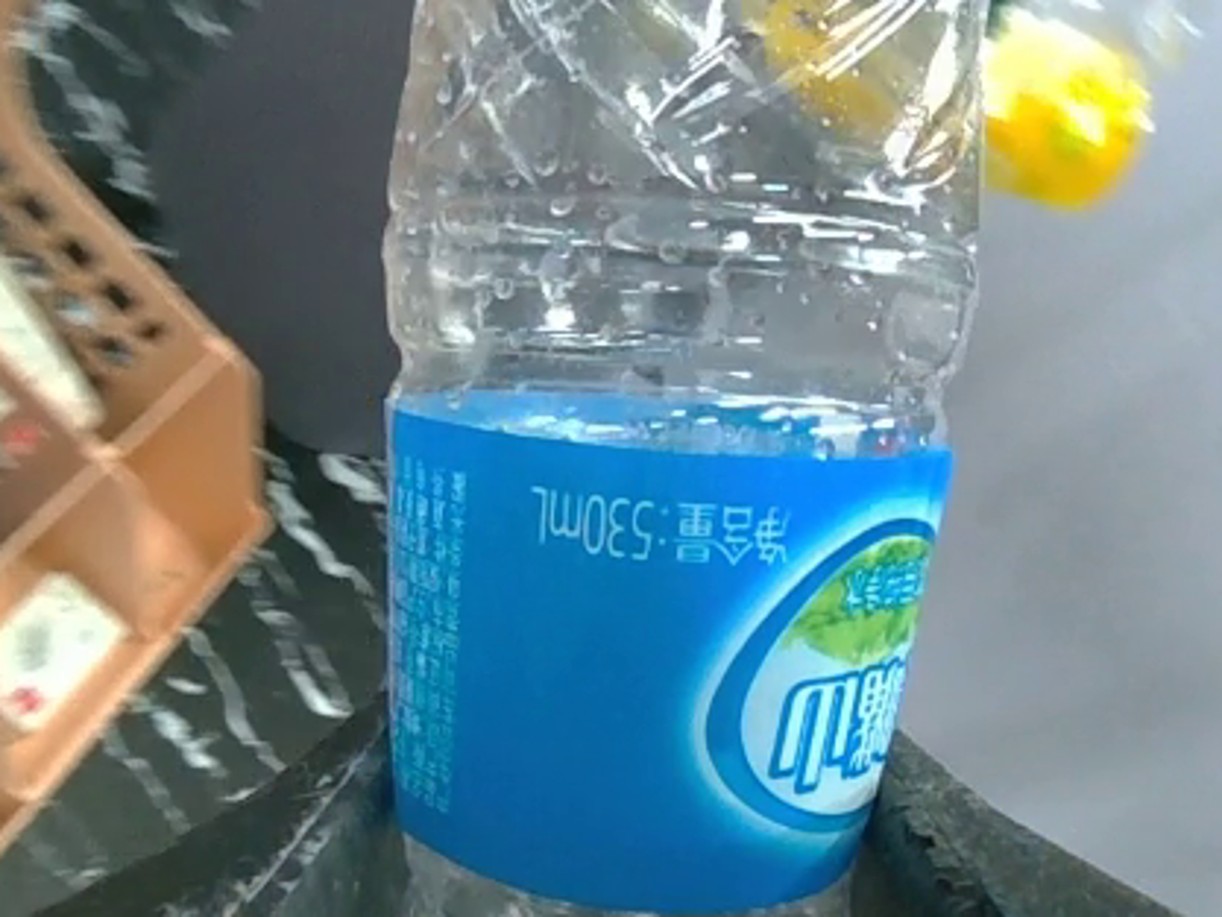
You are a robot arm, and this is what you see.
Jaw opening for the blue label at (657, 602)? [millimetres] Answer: 45 millimetres or so.
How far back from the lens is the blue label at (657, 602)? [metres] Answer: It's roughly 0.099 metres from the lens.
